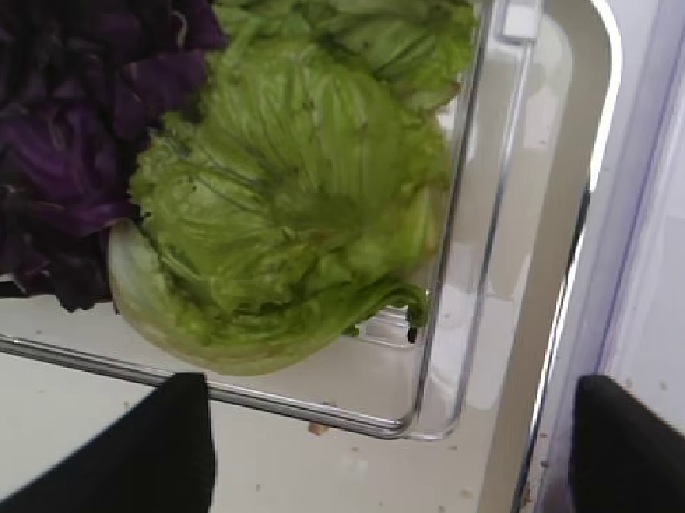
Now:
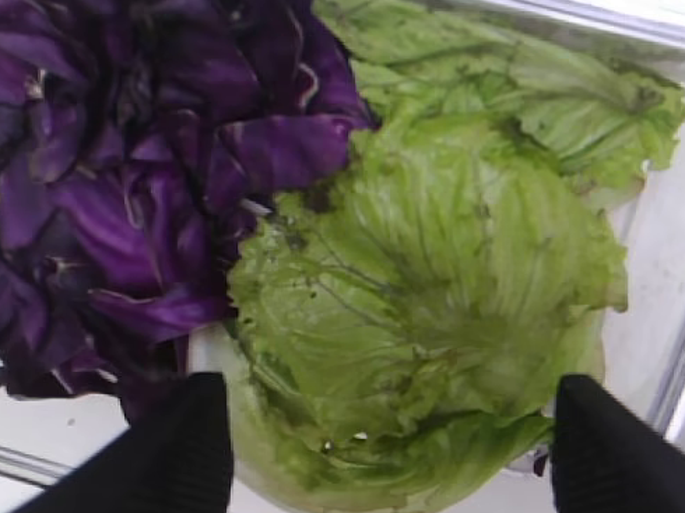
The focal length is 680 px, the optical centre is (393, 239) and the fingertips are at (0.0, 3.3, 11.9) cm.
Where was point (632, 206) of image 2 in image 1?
[454, 108]
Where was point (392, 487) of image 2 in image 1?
[270, 339]
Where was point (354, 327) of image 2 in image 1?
[230, 213]
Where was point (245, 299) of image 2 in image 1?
[142, 196]
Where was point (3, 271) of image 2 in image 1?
out of view
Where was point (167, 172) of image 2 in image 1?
[81, 106]
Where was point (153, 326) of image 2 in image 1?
[76, 224]
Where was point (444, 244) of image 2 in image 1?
[284, 134]
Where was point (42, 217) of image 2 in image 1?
out of view
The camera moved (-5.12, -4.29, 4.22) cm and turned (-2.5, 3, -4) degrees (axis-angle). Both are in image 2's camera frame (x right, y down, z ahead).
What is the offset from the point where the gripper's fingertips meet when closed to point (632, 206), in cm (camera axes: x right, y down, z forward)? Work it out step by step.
Match in image 1: (454, 108)
Lens distortion: small
Without the rotation = (454, 108) rotated by (2.5, -3, 4) degrees = (429, 81)
Shift in x = 429 - 632 = -203 px
Pixels from centre = 429 - 393 = 36 px
Depth = (focal length * move right - pixels from centre * move ahead) / shift = (680 * (-5.12) - 36 * 4.22) / (-203) = (-3481.6 - 151.92) / (-203) = -3633.52 / (-203) = 17.9 cm
Right of the camera = (x - centre x) * depth / focal length = (632 - 393) * 17.9 / 680 = 6.3 cm
Down from the camera = (y - centre y) * depth / focal length = (206 - 239) * 17.9 / 680 = -0.9 cm
From the fingertips = (right, down, depth) - fingertips = (6.3, -0.9, 17.9) - (0.0, 3.3, 11.9) = (6.3, -4.2, 6.0) cm
Between the fingers? no
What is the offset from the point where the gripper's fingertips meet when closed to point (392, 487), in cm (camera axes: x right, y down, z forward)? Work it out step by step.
Match in image 1: (270, 339)
Lens distortion: small
Without the rotation = (270, 339) rotated by (2.5, -3, 4) degrees = (228, 300)
Shift in y = 300 - 487 = -187 px
Pixels from centre = 300 - 239 = 61 px
Depth = (focal length * move down - pixels from centre * move ahead) / shift = (680 * (-4.29) - 61 * 4.22) / (-187) = (-2917.2 - 257.42) / (-187) = -3174.62 / (-187) = 17.0 cm
Right of the camera = (x - centre x) * depth / focal length = (392 - 393) * 17.0 / 680 = 0.0 cm
Down from the camera = (y - centre y) * depth / focal length = (487 - 239) * 17.0 / 680 = 6.2 cm
From the fingertips = (right, down, depth) - fingertips = (0.0, 6.2, 17.0) - (0.0, 3.3, 11.9) = (0.0, 2.9, 5.1) cm
Between the fingers? no
